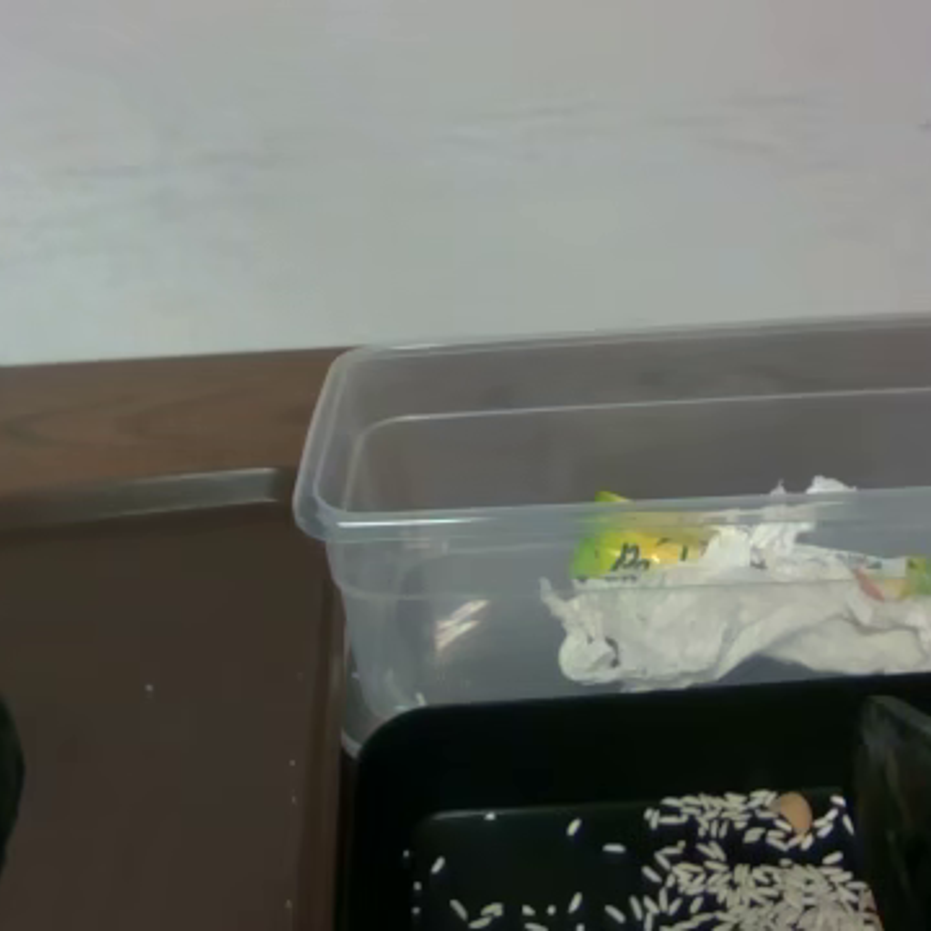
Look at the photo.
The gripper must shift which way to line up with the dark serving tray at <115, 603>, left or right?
left
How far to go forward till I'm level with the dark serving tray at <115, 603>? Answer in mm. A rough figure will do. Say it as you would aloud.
two hundred forty-eight millimetres
